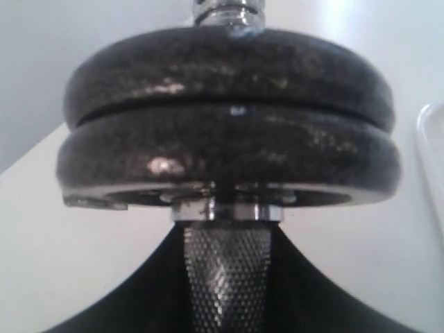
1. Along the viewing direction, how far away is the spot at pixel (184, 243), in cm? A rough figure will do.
About 9 cm from the camera.
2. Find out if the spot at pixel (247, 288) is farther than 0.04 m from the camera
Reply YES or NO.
YES
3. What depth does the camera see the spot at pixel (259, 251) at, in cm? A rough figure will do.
I'd say 8 cm.
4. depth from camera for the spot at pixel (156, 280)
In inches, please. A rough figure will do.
The camera is 3 in from the spot at pixel (156, 280).
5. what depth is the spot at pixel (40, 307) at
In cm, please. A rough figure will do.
Close to 23 cm.
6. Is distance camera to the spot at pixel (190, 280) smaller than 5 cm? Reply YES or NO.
NO
